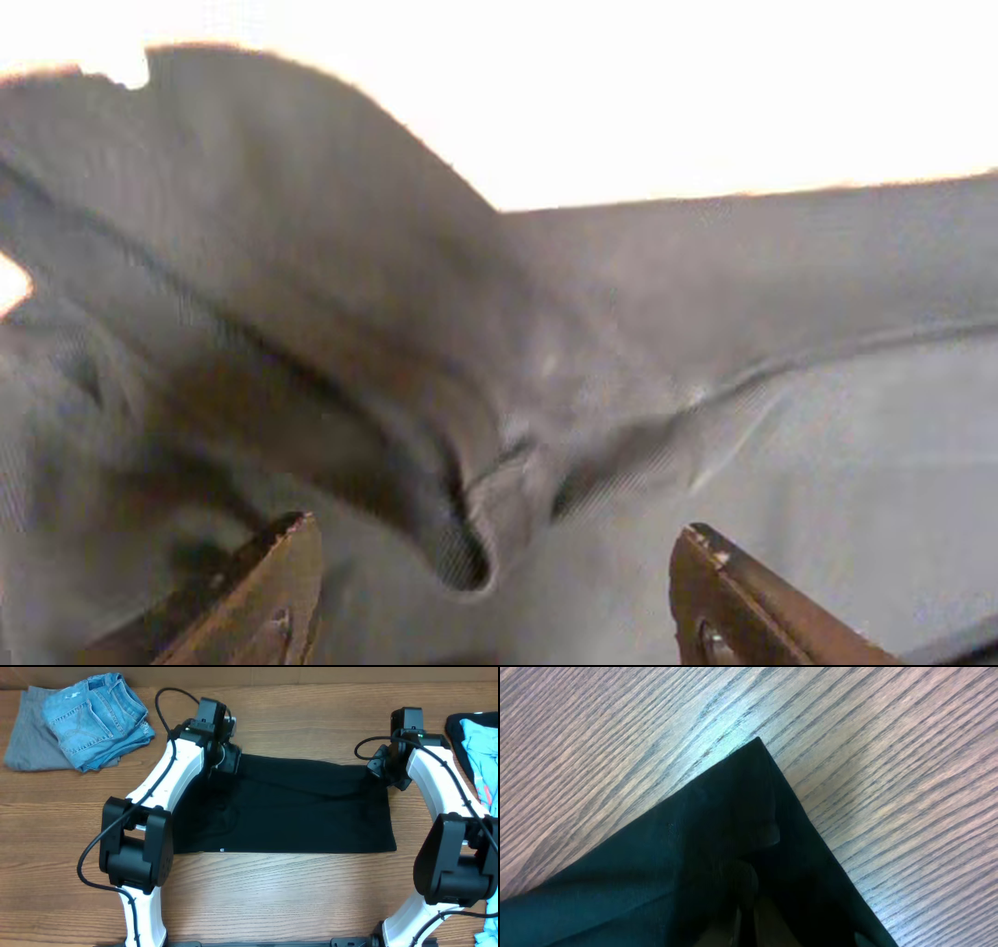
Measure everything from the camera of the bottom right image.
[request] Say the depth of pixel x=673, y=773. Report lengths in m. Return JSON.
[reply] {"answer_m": 0.162}
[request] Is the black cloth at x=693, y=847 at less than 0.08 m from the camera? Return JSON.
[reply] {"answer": false}
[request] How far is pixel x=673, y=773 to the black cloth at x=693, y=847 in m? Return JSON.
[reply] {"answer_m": 0.050}
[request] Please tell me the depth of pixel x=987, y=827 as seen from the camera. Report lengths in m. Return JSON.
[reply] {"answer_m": 0.152}
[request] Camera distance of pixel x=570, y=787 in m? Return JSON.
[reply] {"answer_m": 0.169}
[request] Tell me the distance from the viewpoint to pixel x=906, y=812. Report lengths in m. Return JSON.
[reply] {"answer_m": 0.155}
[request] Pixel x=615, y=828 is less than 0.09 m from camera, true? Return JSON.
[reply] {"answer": false}
